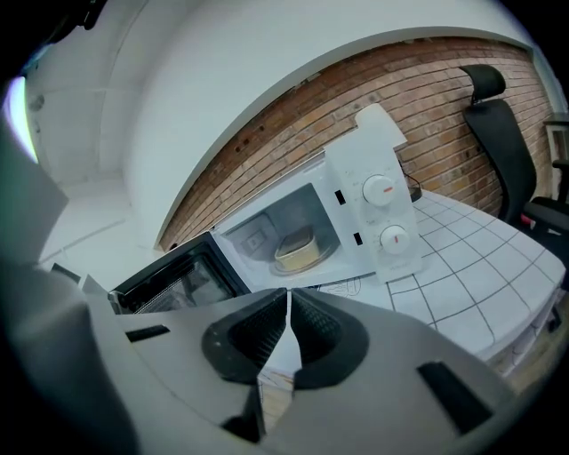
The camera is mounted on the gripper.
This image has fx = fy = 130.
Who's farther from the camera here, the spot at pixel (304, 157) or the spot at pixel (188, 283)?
spot at pixel (304, 157)
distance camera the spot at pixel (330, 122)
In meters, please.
0.512
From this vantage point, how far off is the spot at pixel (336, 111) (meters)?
0.483
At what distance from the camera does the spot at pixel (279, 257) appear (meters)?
0.334
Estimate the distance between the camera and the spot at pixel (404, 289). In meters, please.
0.170
